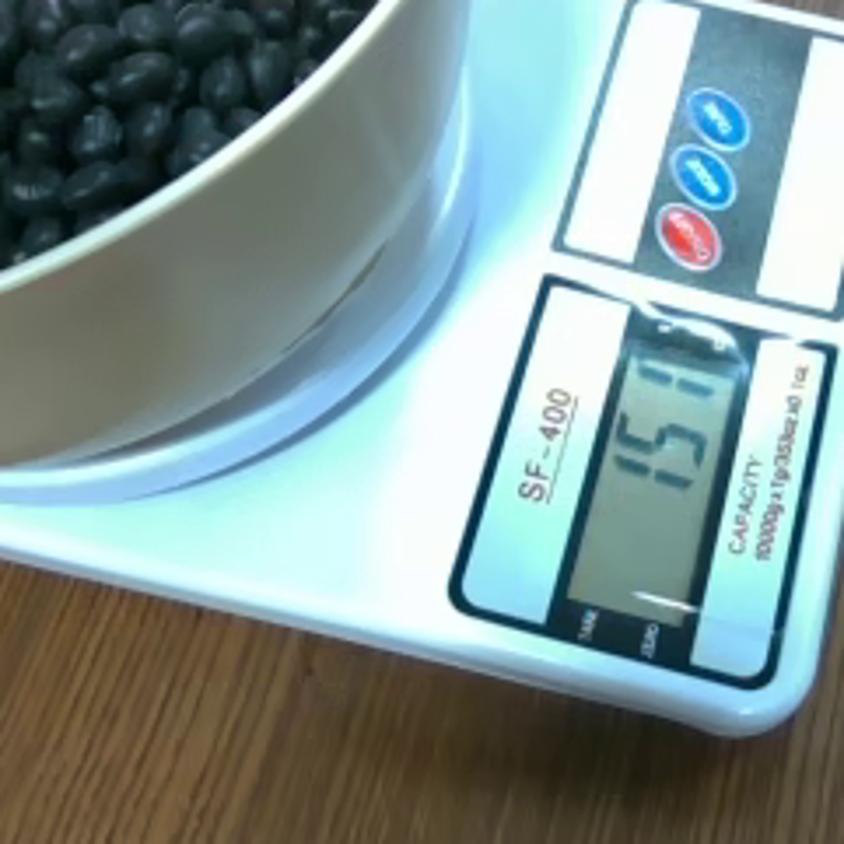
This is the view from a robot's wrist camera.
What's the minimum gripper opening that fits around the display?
0.020 m

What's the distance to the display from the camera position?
0.194 m or so.

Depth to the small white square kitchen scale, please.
0.198 m or so.

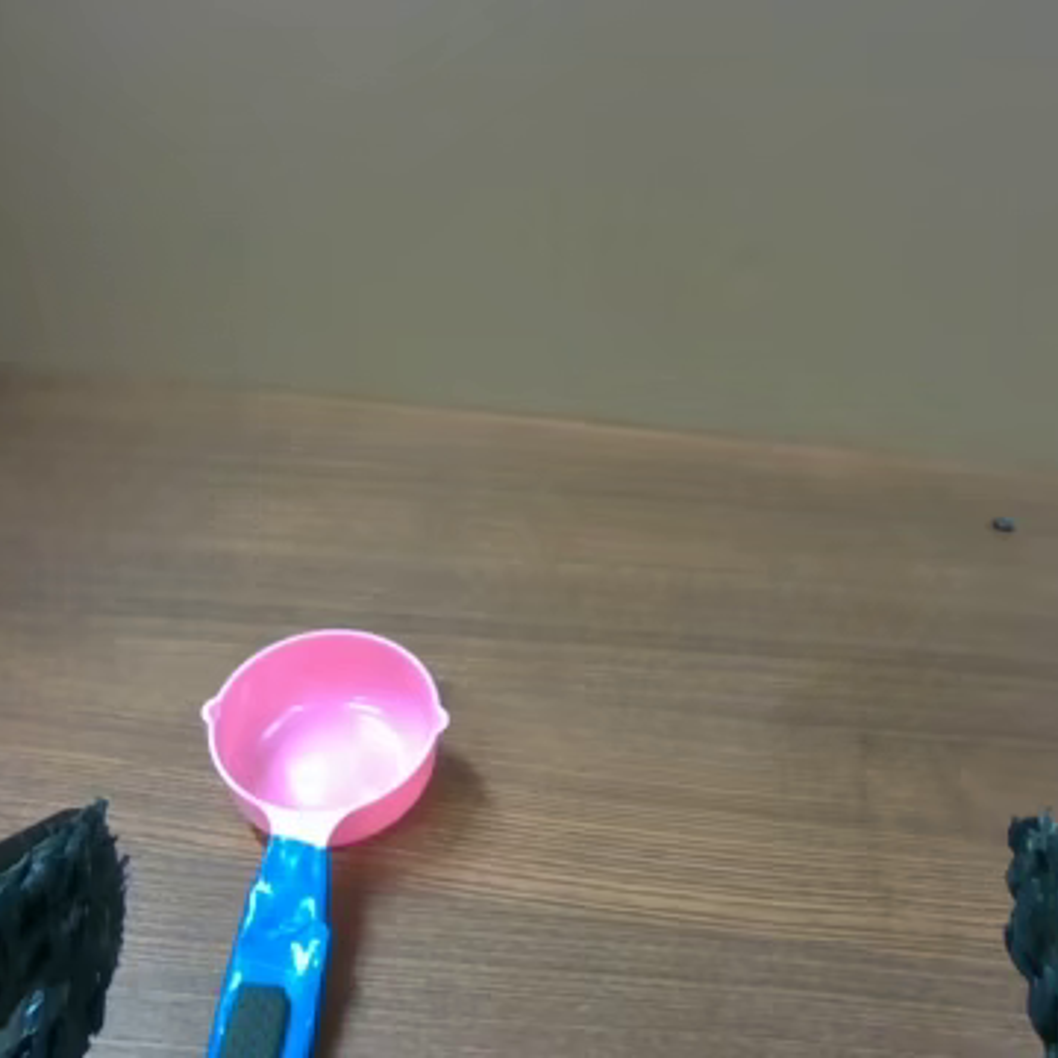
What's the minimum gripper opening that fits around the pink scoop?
0.071 m

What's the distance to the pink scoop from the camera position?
0.328 m or so.

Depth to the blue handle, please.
0.253 m or so.

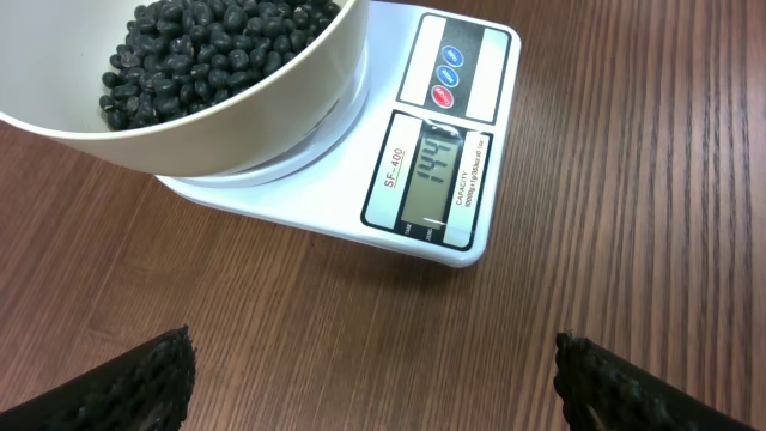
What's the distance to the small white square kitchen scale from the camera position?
0.198 m or so.

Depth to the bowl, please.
0.191 m or so.

